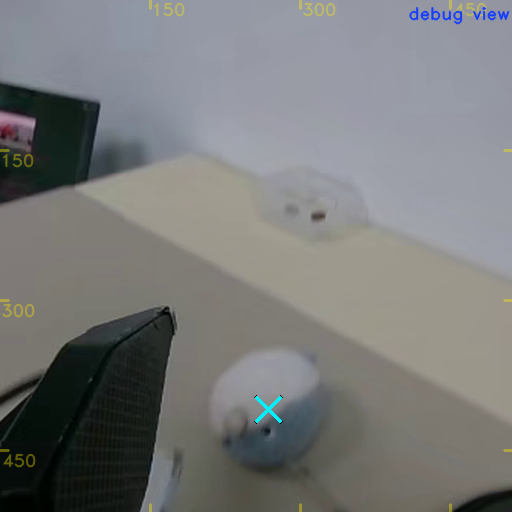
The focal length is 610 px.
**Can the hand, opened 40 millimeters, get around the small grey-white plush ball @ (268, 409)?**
No.

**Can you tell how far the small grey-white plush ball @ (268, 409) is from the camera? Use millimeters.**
367 millimeters.

